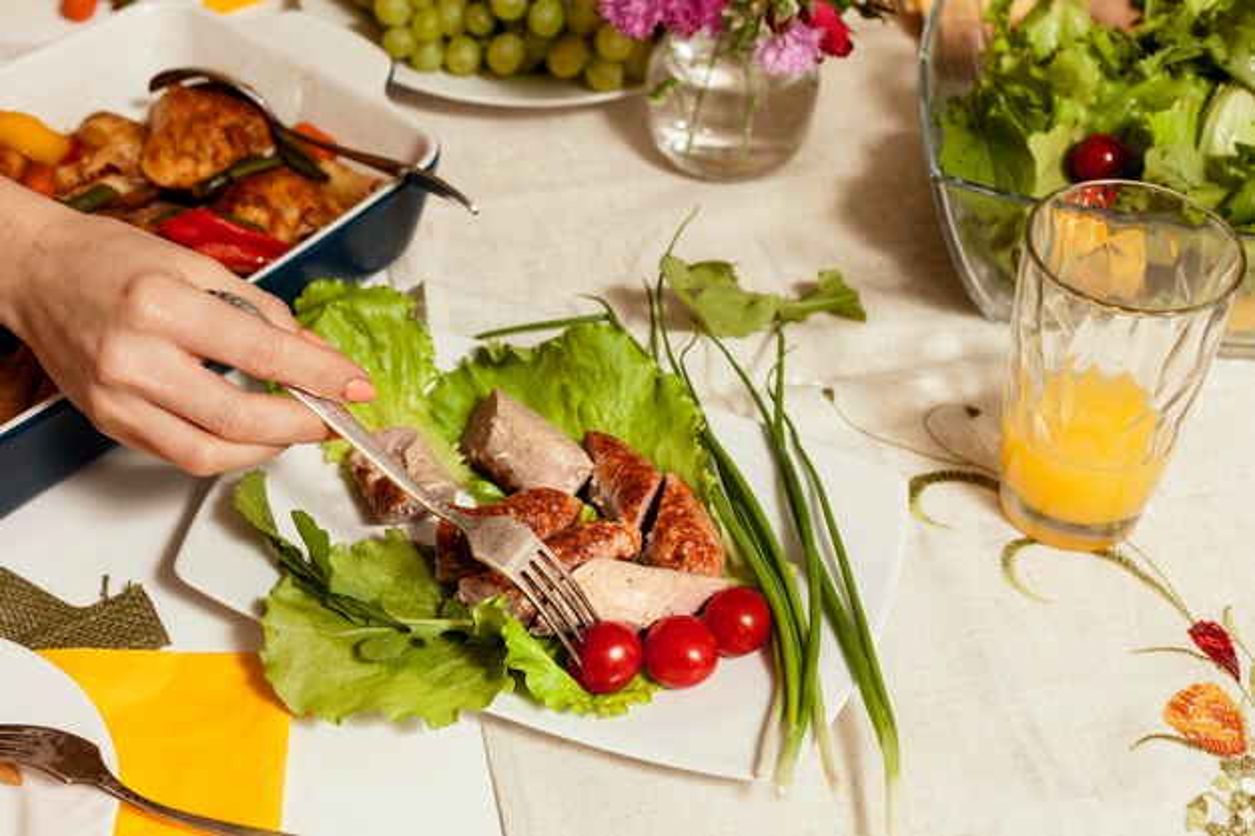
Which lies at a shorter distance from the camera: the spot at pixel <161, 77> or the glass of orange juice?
the glass of orange juice
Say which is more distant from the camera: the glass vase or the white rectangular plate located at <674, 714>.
the glass vase
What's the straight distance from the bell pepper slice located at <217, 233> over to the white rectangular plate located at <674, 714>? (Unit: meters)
0.315 metres
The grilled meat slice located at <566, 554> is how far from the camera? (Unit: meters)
0.796 metres
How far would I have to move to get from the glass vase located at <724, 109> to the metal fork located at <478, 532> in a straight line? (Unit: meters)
0.324 metres
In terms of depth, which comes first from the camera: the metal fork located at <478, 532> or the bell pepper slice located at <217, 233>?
the metal fork
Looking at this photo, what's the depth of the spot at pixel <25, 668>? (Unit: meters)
0.765 metres
